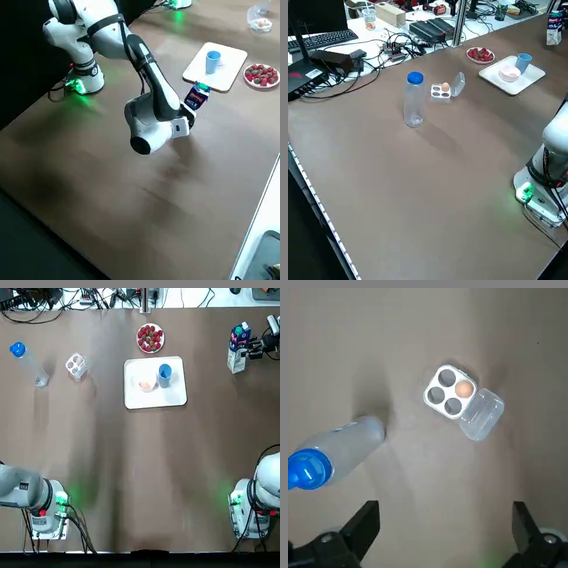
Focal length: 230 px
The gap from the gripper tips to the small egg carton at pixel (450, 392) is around 15.3 inches.
